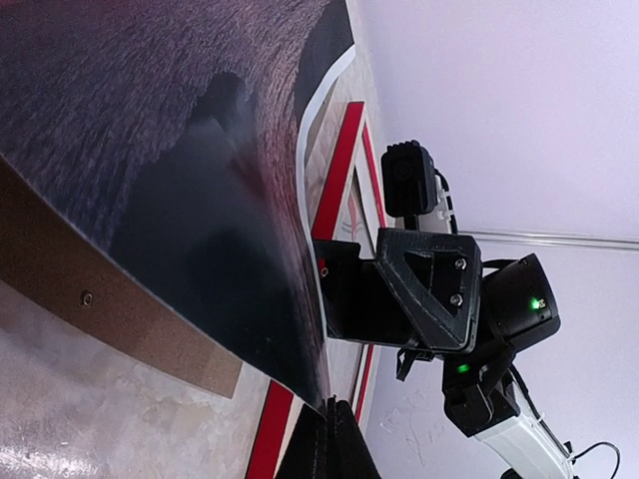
<question>How far does the surface at x=230, y=456 sit from the surface at x=411, y=99 in cm?</question>
<answer>61.4 cm</answer>
<question>how far is the surface at x=523, y=225 from the surface at x=335, y=299 in real life
I need it in cm.</question>
<answer>84.2 cm</answer>
<question>the depth at the surface at x=411, y=99 in cm?</question>
<answer>60.1 cm</answer>
<question>Estimate how far from the lens the surface at x=335, y=299 is. I need it in cm.</question>
<answer>22.5 cm</answer>
<question>So how far away from us is the surface at x=403, y=403 in this picture in cm?</question>
<answer>78.2 cm</answer>
<question>What's the extra depth of the surface at x=509, y=321 beyond the surface at x=230, y=456 in cm?</question>
<answer>5.6 cm</answer>
<question>what is distance of the surface at x=536, y=350 to the camera
I need it in cm.</question>
<answer>74.9 cm</answer>
